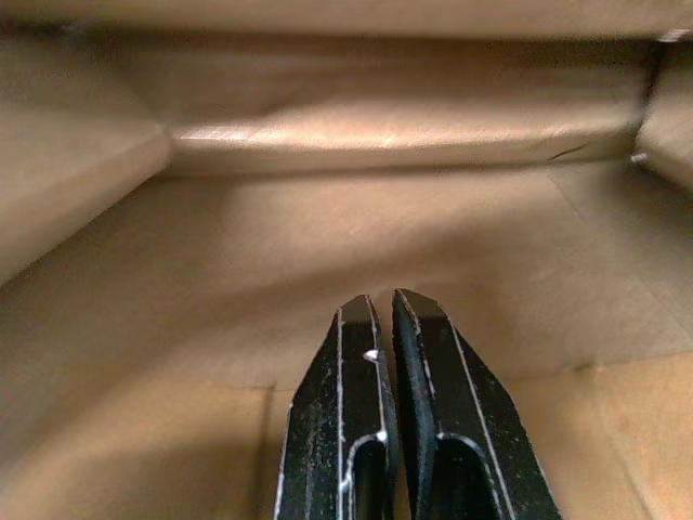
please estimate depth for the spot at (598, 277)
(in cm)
11 cm.
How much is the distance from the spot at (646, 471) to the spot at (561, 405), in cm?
2 cm.
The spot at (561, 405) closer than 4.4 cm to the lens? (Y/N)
N.
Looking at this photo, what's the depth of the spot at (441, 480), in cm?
6 cm.
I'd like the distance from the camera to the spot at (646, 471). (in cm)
8 cm.
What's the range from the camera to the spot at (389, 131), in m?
0.11 m.
